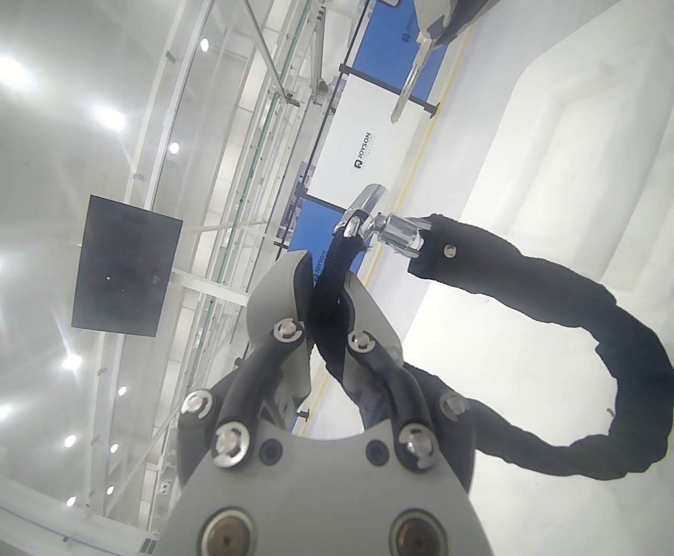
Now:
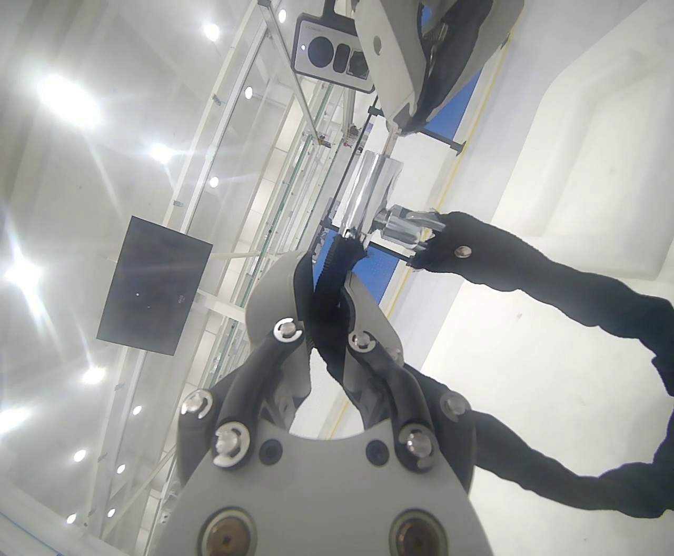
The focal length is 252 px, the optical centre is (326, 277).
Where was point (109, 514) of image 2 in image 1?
[108, 491]
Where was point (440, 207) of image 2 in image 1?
[415, 173]
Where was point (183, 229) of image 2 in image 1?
[147, 205]
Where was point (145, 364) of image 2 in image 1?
[125, 346]
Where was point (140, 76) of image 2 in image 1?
[83, 34]
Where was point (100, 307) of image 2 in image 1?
[68, 293]
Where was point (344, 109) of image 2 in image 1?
[312, 62]
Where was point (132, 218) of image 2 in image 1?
[91, 197]
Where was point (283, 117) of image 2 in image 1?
[245, 72]
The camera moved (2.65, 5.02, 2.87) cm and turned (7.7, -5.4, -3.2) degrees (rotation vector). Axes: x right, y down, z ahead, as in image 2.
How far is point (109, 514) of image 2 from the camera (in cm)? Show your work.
In image 1: (108, 491)
Lens distortion: too large to triangulate
Depth by eye ~ 414.0 cm
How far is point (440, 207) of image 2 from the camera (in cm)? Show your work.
In image 1: (415, 173)
Lens distortion: small
Corrected for the turn = (415, 173) rotated by (-7.7, 5.4, 3.2) degrees = (443, 213)
Disparity in y = 213 - 207 = 6 px, too small to triangulate
Depth by eye ~ 295.7 cm
